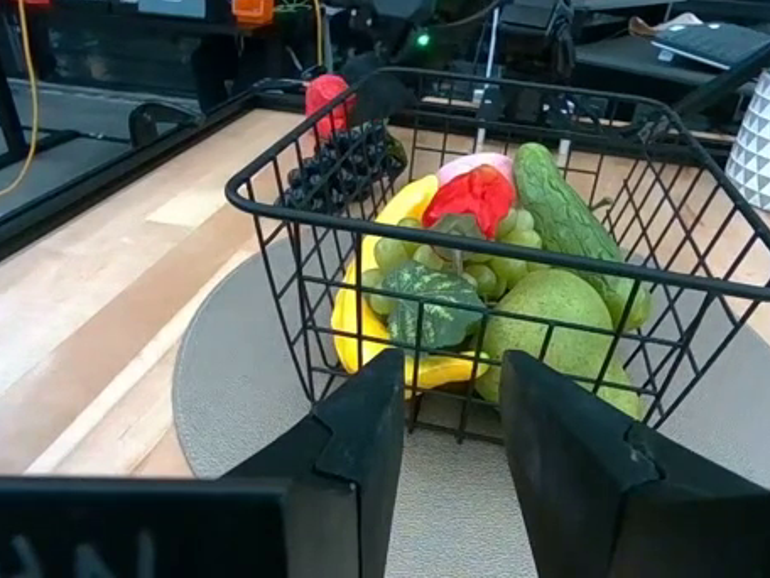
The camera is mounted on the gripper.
Estimate how much forward motion is left before the fingertips come level with the cucumber. [millimetres] Leave out the unit.
213
Hey, is the red pepper at (480, 205) within 100 millimeters of your fingertips right now? Return a boolean.
False
In which lateral direction, left or right, does the cucumber sit relative to the gripper?
right
